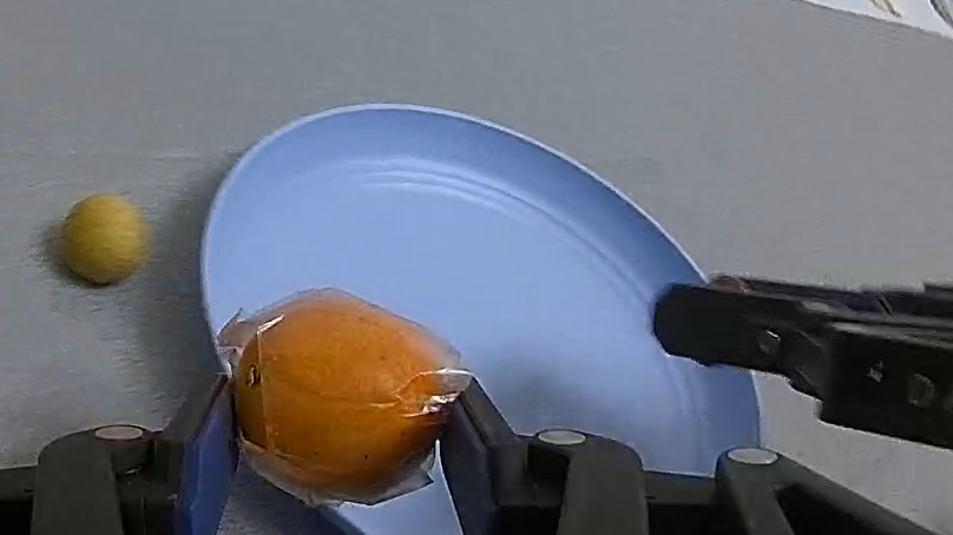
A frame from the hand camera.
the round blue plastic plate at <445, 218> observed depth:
332 mm
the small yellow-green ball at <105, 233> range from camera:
251 mm
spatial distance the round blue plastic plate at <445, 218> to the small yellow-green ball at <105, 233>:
135 mm
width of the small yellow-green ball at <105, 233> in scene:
26 mm
